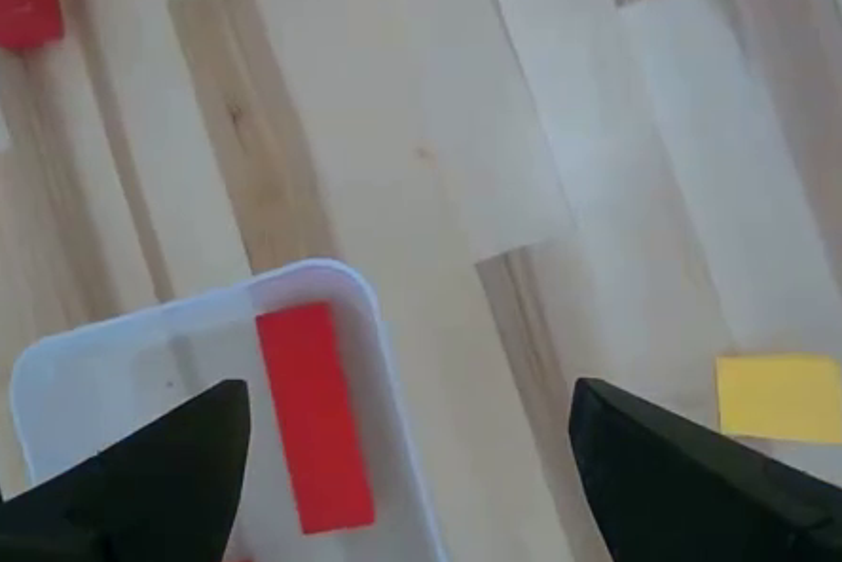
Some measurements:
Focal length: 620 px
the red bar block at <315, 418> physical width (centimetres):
3.0
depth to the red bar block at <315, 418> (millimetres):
253
